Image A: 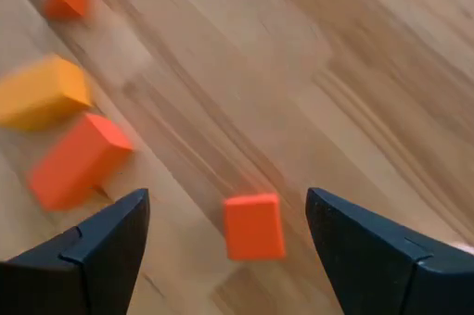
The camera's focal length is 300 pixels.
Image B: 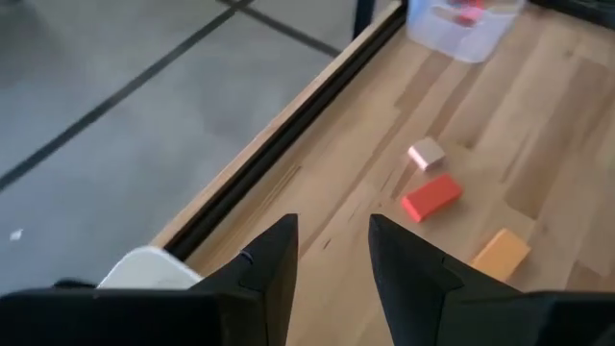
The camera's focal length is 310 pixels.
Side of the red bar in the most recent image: right.
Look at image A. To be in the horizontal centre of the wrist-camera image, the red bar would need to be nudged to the right.
